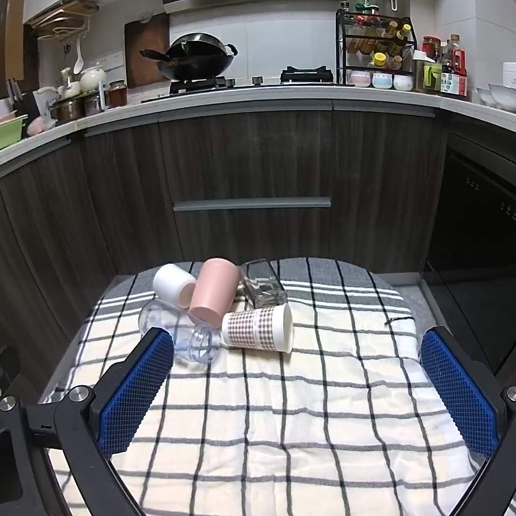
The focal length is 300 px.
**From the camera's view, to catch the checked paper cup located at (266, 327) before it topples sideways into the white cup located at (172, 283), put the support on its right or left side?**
left

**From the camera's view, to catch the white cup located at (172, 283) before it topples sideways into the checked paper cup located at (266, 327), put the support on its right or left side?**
right

